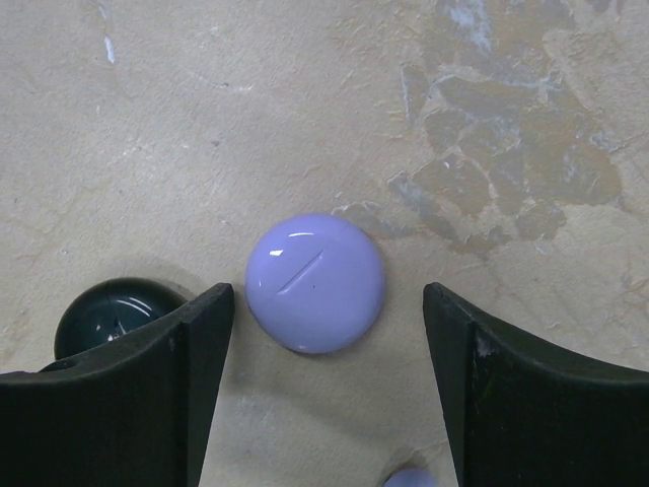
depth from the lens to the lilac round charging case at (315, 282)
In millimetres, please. 137mm
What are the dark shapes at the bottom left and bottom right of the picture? Gripper fingers
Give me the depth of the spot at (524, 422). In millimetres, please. 70mm
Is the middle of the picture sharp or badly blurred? Fairly sharp
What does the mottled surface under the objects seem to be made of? Stone or concrete
